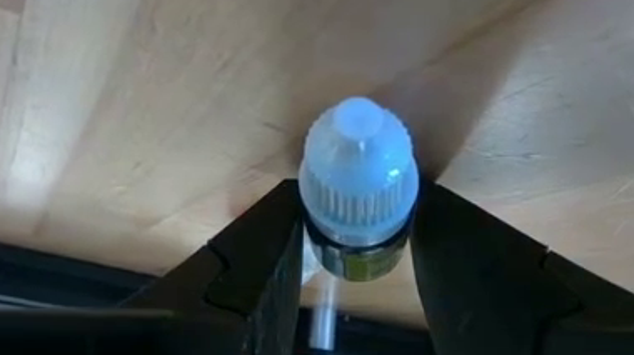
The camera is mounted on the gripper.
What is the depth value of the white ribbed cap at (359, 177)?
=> It's about 8.2 centimeters away.
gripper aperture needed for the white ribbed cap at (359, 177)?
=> That'd be about 1.9 centimeters.
